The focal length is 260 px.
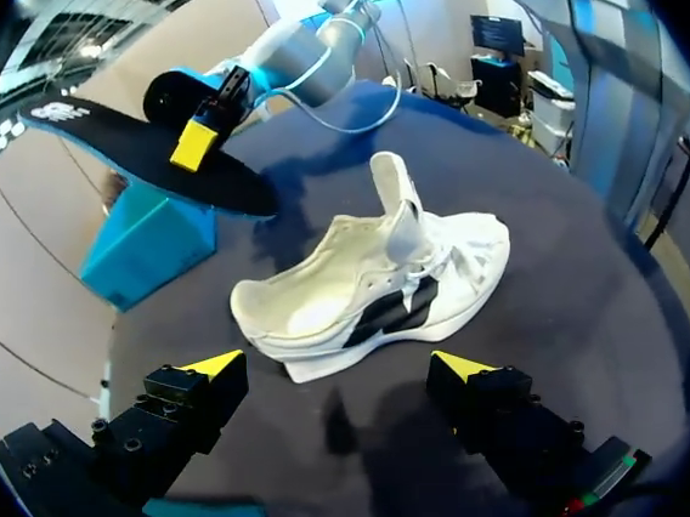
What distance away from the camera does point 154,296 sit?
411mm

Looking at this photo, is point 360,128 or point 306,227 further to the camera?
point 360,128

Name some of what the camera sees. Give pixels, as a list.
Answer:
- tongue [396,198]

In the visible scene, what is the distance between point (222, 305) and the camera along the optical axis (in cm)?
34.9

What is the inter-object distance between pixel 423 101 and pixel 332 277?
2.078ft

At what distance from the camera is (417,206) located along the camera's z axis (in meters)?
0.146

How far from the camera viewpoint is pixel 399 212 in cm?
14.0

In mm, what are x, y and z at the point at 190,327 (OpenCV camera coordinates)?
(-241, 108, 339)

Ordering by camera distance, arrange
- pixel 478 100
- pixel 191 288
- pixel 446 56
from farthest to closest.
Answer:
1. pixel 478 100
2. pixel 446 56
3. pixel 191 288

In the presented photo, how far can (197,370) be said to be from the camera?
0.077 m

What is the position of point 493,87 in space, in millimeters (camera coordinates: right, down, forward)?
(1424, -1614, 1733)

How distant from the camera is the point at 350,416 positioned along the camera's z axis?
21.8cm

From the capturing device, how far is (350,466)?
0.185 metres

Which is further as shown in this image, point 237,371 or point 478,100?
point 478,100

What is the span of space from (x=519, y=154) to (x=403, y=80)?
1996mm

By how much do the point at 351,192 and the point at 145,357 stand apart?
18.47 inches

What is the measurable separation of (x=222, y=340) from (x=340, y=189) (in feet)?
1.013

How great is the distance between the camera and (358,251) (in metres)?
0.236
